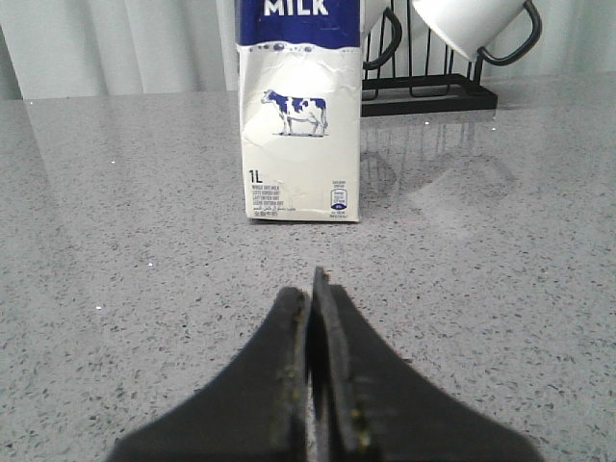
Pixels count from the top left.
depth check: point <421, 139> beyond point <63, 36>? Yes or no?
no
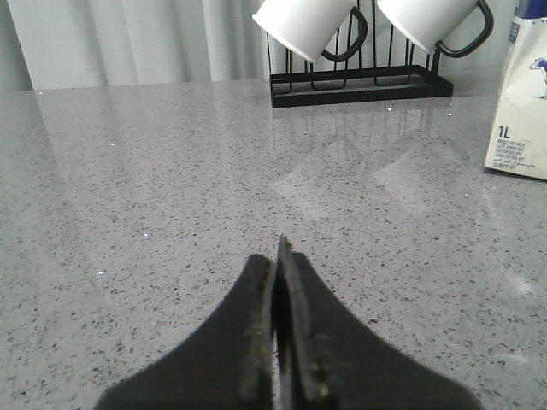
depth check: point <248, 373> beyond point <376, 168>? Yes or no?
no
